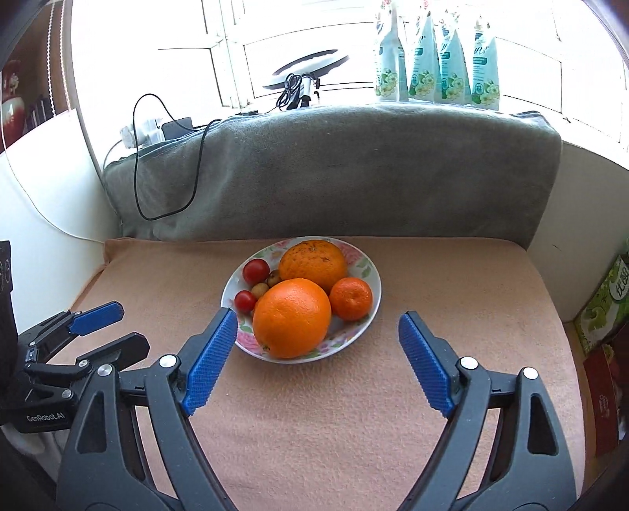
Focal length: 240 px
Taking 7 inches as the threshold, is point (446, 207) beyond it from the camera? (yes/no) yes
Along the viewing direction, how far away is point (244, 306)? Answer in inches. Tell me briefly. The distance between the lens and point (244, 306) is 9.9 inches.
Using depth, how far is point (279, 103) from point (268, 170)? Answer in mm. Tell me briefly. As the crow flies, point (279, 103) to point (268, 170) is 139 millimetres.
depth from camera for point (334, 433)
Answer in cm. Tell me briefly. The estimated depth of point (334, 433) from the camera is 15.8 centimetres.
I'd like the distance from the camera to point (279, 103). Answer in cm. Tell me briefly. The z-distance from the camera to point (279, 103) is 32.6 centimetres.
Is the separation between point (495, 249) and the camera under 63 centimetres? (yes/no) yes
